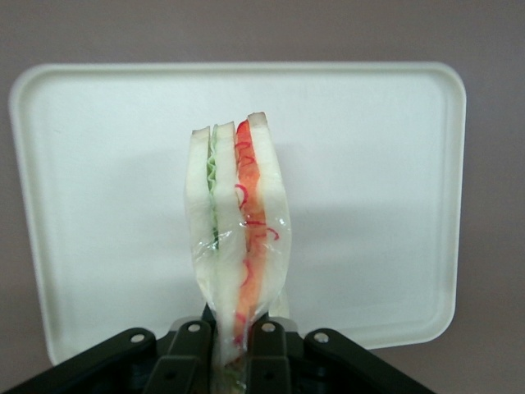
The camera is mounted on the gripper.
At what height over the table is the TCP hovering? 12.8 cm
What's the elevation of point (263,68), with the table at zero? 0.0 cm
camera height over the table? 28.3 cm
